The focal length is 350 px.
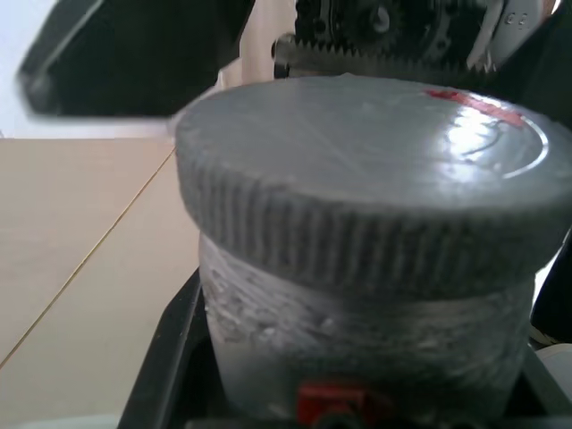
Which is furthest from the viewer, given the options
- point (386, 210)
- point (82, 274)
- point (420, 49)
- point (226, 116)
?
point (82, 274)

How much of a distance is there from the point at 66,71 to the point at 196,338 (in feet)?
0.213

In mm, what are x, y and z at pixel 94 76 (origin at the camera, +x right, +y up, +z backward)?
(-46, 34, -84)

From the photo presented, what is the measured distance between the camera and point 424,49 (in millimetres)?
94

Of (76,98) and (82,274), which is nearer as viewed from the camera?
(76,98)

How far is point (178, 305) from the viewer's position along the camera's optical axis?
70mm

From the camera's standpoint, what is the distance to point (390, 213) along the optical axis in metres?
0.044

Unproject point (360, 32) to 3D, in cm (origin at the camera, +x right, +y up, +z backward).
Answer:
(2.2, 5.4, -10.3)

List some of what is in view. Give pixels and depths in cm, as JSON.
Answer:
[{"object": "jar", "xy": [357, 340], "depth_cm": 5.6}]

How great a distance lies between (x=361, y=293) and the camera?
52mm

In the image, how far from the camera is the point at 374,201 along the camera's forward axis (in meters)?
0.045

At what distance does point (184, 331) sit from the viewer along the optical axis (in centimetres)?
6.6

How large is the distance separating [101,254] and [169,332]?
0.356m

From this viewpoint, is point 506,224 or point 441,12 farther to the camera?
point 441,12

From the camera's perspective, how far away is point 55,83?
77 mm

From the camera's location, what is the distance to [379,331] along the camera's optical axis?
0.179 ft

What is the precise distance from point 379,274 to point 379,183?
0.013m

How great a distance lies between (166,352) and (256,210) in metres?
0.034
